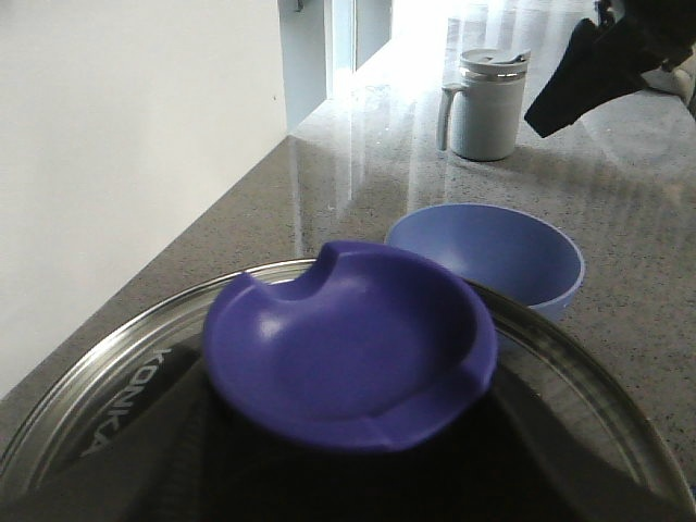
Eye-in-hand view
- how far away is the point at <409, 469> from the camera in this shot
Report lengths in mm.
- 132mm
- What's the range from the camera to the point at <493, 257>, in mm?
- 481mm
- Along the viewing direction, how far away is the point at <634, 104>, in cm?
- 89.3cm
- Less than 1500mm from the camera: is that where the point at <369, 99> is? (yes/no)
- yes
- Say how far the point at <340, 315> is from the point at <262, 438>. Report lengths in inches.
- 1.5in
